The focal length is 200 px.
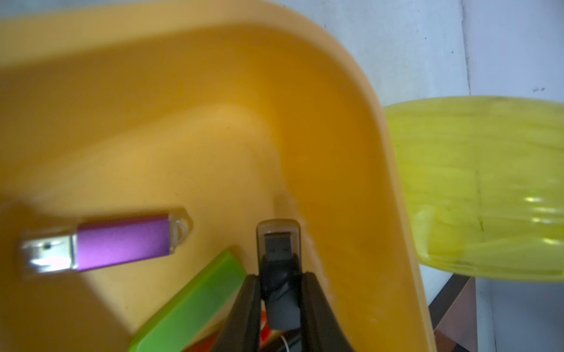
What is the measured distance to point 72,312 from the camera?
0.269 ft

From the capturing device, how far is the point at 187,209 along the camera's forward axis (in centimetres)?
10.1

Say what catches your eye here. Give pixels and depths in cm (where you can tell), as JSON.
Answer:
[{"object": "green drive", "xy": [195, 301], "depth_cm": 9.9}, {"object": "purple drive", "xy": [122, 241], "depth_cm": 8.2}, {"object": "dark grey usb flash drive", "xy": [278, 252], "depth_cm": 7.7}, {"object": "box", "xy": [350, 106]}]

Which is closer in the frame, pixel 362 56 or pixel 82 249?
pixel 82 249

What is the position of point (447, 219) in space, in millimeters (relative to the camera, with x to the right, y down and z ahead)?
(75, 19, 87)

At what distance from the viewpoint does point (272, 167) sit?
0.12m

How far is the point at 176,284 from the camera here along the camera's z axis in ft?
0.33

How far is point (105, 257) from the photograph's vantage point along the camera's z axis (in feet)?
0.26

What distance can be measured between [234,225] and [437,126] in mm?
110

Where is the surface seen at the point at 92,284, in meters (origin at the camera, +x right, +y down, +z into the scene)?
(-0.080, 0.045, 0.085)

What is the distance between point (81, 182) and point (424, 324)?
0.17 m

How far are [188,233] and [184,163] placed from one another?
0.109ft

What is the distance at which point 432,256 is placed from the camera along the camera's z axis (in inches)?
3.79

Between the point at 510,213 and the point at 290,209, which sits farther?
the point at 290,209

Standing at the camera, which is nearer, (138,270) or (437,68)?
(138,270)

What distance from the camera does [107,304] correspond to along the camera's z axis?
0.09 m

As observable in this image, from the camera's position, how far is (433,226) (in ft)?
0.30

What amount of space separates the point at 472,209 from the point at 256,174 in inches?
3.97
